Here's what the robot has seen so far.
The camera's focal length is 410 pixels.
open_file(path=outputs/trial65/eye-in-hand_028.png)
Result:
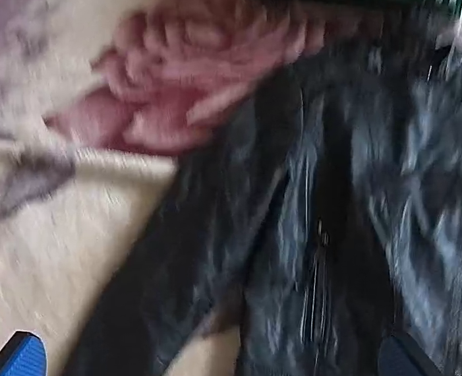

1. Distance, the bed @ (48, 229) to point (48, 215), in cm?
2 cm
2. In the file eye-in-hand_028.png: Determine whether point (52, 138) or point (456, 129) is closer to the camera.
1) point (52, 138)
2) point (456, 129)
2
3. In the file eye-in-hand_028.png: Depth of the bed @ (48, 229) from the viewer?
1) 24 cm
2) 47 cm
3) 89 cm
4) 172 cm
2
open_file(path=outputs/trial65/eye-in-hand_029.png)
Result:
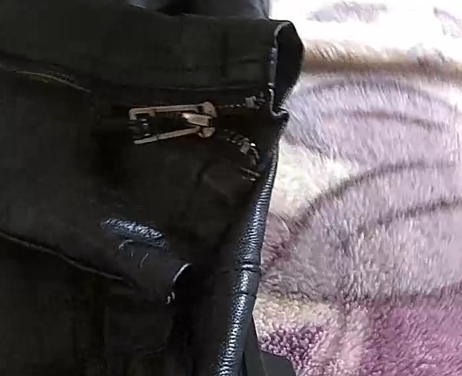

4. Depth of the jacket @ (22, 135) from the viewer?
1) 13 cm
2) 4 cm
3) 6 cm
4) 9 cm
1
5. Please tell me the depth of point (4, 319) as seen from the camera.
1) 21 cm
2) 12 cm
2
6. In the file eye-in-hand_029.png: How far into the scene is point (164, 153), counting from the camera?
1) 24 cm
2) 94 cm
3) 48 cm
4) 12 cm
4
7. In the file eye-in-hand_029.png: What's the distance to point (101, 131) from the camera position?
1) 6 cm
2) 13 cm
2
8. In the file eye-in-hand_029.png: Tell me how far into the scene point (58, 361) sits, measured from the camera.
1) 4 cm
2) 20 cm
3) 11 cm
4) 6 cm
3
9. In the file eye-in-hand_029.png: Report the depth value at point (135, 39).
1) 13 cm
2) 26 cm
1
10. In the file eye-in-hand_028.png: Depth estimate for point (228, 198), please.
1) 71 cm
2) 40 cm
2
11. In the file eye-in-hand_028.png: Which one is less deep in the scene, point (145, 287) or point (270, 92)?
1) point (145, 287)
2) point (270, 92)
1
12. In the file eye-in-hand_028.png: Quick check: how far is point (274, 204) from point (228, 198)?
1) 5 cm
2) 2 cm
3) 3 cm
1
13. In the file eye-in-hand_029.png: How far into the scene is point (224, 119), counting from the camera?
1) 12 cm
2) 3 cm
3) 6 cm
1
